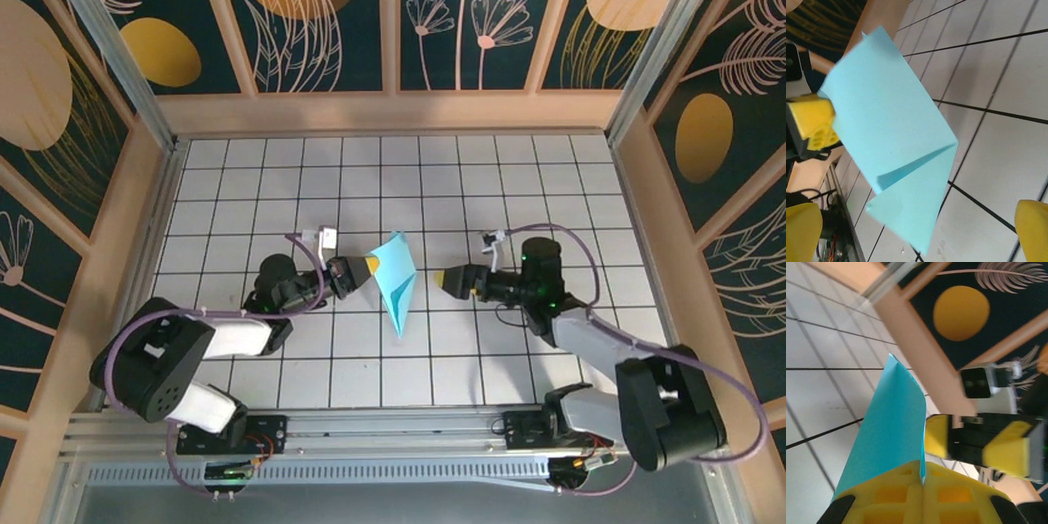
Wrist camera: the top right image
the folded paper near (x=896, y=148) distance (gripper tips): 0.076 metres
